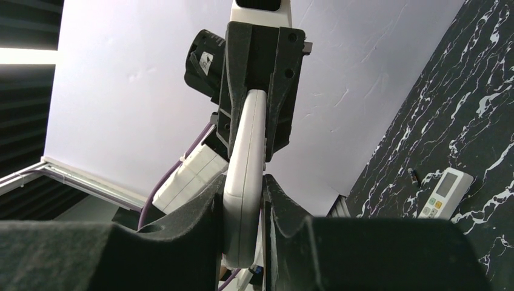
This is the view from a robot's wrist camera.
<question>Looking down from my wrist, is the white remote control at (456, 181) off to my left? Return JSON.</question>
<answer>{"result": false}</answer>
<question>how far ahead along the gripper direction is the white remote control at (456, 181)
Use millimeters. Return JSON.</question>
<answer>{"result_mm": 124}</answer>
